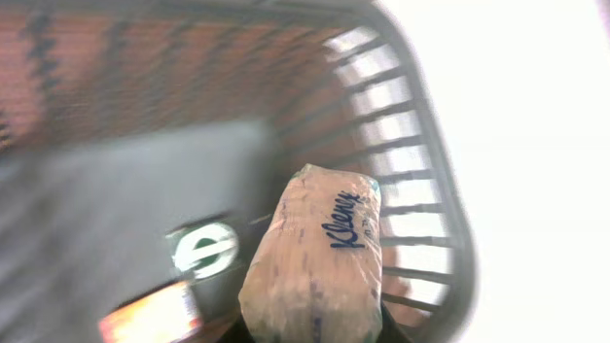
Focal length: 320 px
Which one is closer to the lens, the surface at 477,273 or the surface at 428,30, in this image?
the surface at 477,273
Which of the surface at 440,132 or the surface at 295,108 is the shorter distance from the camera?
the surface at 440,132
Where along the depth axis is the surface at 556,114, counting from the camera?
around 393 millimetres
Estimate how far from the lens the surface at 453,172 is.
around 299 millimetres
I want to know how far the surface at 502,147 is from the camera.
around 452 millimetres
